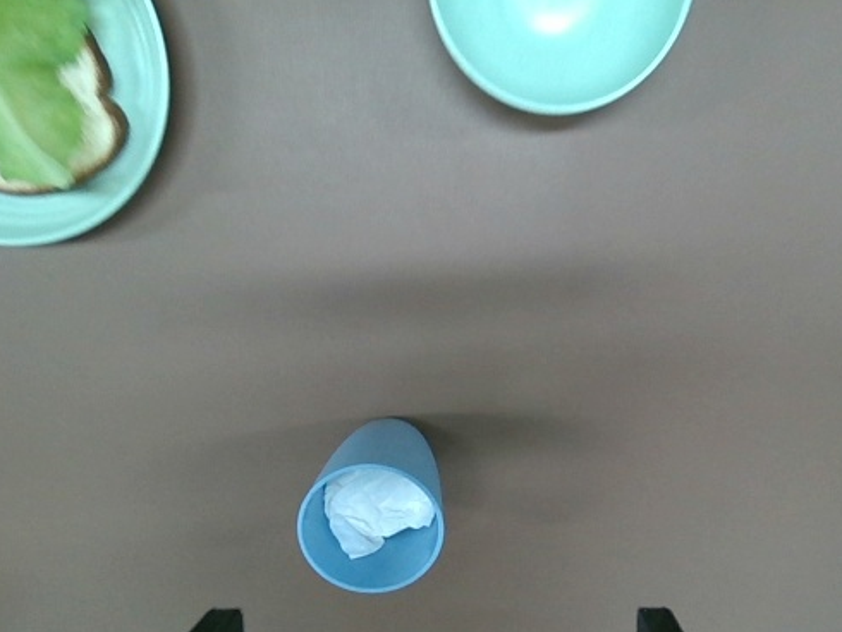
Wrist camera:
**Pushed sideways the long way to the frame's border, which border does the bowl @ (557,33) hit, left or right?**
Left.

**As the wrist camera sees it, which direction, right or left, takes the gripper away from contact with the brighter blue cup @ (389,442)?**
Right.

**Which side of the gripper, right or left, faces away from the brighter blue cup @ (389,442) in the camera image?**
Right.

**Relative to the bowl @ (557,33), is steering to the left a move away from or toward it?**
Away from.

